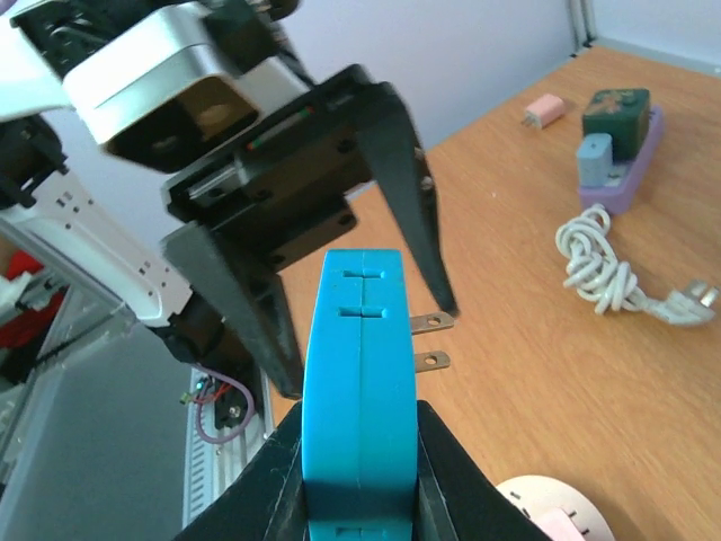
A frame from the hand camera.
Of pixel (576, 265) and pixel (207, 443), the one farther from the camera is pixel (207, 443).
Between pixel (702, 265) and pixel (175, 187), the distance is 462 mm.
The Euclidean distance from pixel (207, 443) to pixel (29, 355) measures 1011 mm.
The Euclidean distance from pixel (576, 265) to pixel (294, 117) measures 350 mm.
